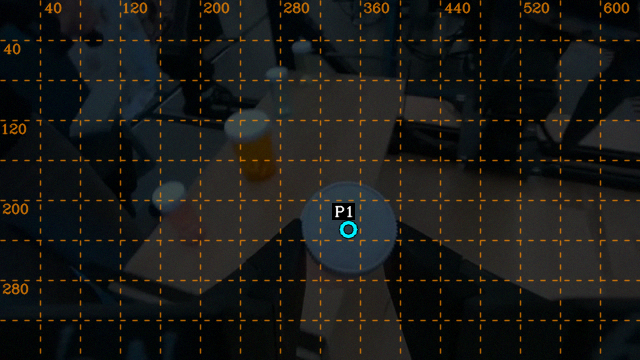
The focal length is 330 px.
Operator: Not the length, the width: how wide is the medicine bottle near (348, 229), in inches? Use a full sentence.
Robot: The medicine bottle near (348, 229) is roughly 1.0 inches across.
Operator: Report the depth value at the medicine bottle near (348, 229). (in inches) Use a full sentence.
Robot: The medicine bottle near (348, 229) is at a depth of 3.4 inches.
